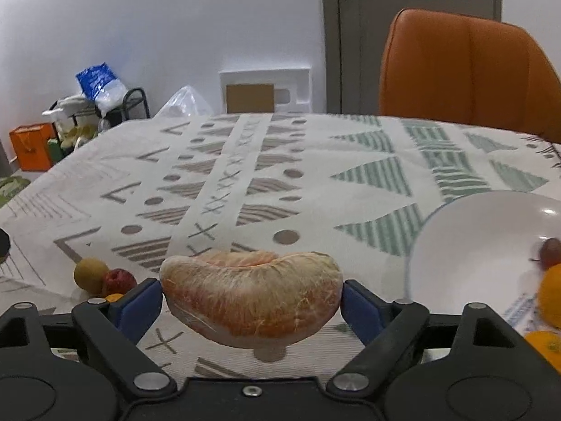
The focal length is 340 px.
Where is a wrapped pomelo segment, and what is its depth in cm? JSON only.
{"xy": [252, 298], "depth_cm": 11.0}
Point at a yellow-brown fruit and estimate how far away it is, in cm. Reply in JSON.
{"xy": [90, 275], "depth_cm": 21.1}
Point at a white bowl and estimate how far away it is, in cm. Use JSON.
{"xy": [470, 239], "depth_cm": 19.3}
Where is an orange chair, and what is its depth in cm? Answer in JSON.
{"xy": [470, 75], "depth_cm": 57.5}
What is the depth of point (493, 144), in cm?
34.0
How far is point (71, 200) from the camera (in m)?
0.326
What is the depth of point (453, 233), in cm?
19.1
